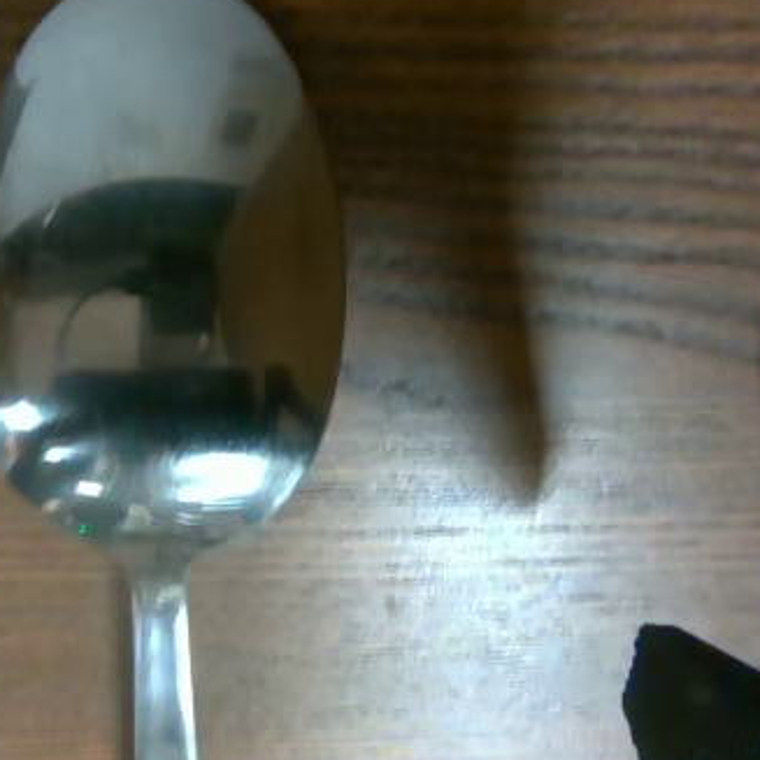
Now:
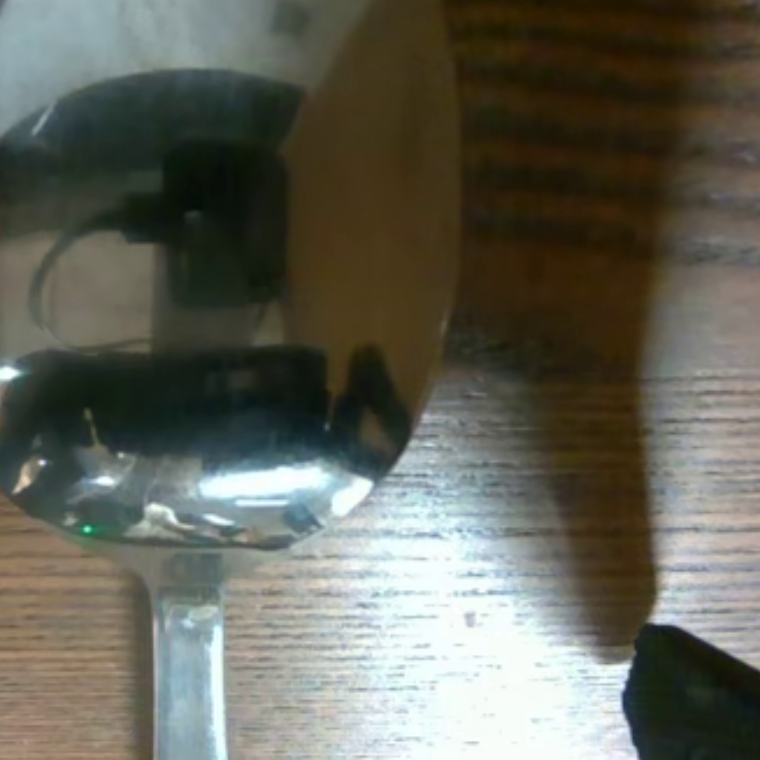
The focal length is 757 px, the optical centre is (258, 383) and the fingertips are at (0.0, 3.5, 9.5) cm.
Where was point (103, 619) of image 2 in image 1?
[93, 607]
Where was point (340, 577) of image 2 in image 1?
[284, 569]
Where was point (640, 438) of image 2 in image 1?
[512, 455]
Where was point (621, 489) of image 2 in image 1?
[502, 495]
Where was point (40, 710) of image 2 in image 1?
[42, 686]
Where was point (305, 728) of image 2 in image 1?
[262, 700]
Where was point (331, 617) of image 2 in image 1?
[278, 602]
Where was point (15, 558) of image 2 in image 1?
[21, 557]
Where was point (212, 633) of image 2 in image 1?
[180, 611]
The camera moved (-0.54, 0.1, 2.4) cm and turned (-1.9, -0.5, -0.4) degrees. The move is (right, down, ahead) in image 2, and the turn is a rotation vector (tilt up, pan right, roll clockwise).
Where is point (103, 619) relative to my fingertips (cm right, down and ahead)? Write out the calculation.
In image 1: (93, 607)
Lens distortion: small
With the camera's turn undone = (93, 607) rotated by (1.9, 0.5, 0.4) degrees = (100, 578)
Disparity in y = 578 - 619 = -41 px
Pixels from centre = 578 - 383 = 195 px
Depth = (focal length * move down - pixels from centre * move ahead) / disparity = (757 * 0.1 - 195 * 2.4) / (-41) = (75.7 - 468) / (-41) = -392.3 / (-41) = 9.6 cm
Right of the camera = (x - centre x) * depth / focal length = (103 - 258) * 9.6 / 757 = -2.0 cm
Down from the camera = (y - centre y) * depth / focal length = (619 - 383) * 9.6 / 757 = 3.0 cm
From the fingertips = (right, down, depth) - fingertips = (-2.0, 3.0, 9.6) - (0.0, 3.5, 9.5) = (-2.0, -0.5, 0.1) cm
Would closing now pinch that exact spot? yes
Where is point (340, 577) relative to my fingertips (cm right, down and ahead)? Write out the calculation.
In image 1: (284, 569)
Lens distortion: small
With the camera's turn undone = (284, 569) rotated by (1.9, 0.5, 0.4) degrees = (289, 543)
Disparity in x = 289 - 340 = -51 px
Pixels from centre = 289 - 258 = 31 px
Depth = (focal length * move right - pixels from centre * move ahead) / disparity = (757 * (-0.54) - 31 * 2.4) / (-51) = (-408.78 - 74.4) / (-51) = -483.18 / (-51) = 9.5 cm
Right of the camera = (x - centre x) * depth / focal length = (340 - 258) * 9.5 / 757 = 1.0 cm
Down from the camera = (y - centre y) * depth / focal length = (577 - 383) * 9.5 / 757 = 2.4 cm
From the fingertips = (right, down, depth) - fingertips = (1.0, 2.4, 9.5) - (0.0, 3.5, 9.5) = (1.0, -1.1, 0.0) cm
Would closing now pinch that exact spot? yes
